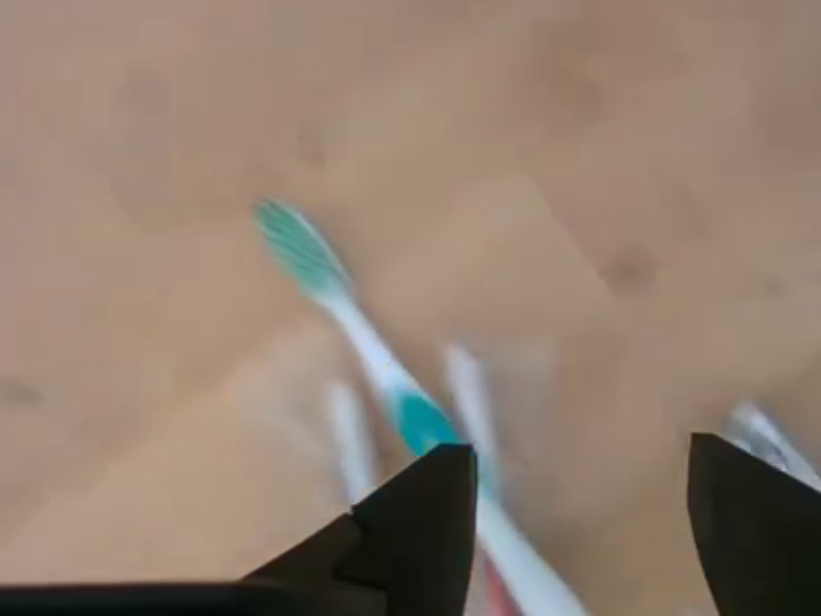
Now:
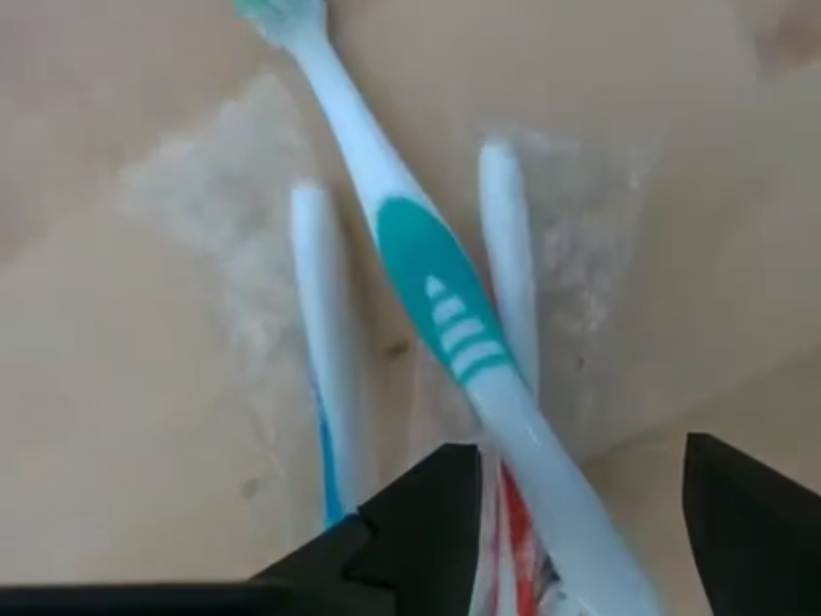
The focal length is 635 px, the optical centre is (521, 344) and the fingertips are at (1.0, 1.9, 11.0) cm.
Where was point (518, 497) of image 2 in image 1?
[500, 578]
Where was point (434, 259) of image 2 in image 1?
[426, 419]
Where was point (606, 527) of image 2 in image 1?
[554, 581]
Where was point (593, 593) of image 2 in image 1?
out of view
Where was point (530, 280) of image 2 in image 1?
[491, 426]
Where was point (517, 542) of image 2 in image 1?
[501, 608]
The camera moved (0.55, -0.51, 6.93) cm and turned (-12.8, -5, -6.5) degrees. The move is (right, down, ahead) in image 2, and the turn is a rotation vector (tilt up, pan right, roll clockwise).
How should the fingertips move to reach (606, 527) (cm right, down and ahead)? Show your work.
Same point in image 1: (554, 581)
Lens distortion: small
Without the rotation = (554, 581) rotated by (12.8, 5, 6.5) degrees = (589, 436)
Parallax in y = 436 − 527 = -91 px
Pixels from centre = 436 − 344 = 92 px
Depth = (focal length × move down − pixels from centre × move ahead) / parallax = (635 × (-0.51) − 92 × 6.93) / (-91) = (-323.85 − 637.56) / (-91) = -961.41 / (-91) = 10.6 cm
Right of the camera = (x − centre x) × depth / focal length = (606 − 521) × 10.6 / 635 = 1.4 cm
Down from the camera = (y − centre y) × depth / focal length = (527 − 344) × 10.6 / 635 = 3.1 cm
Offset = (right, down, depth) − fingertips = (1.4, 3.1, 10.6) − (1.0, 1.9, 11.0) = (0.4, 1.2, -0.4) cm
Would closing now pinch that exact spot? yes
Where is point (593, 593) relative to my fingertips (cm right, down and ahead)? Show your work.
Same point in image 1: out of view, so can't triangulate
Depth ≈ 10.8 cm
Right of the camera = (x − centre x) × depth / focal length = (593 − 521) × 10.8 / 635 = 1.2 cm
Down from the camera = (y − centre y) × depth / focal length = (593 − 344) × 10.8 / 635 = 4.2 cm
Offset = (right, down, depth) − fingertips = (1.2, 4.2, 10.8) − (1.0, 1.9, 11.0) = (0.2, 2.3, -0.2) cm
Would closing now pinch that exact spot? no
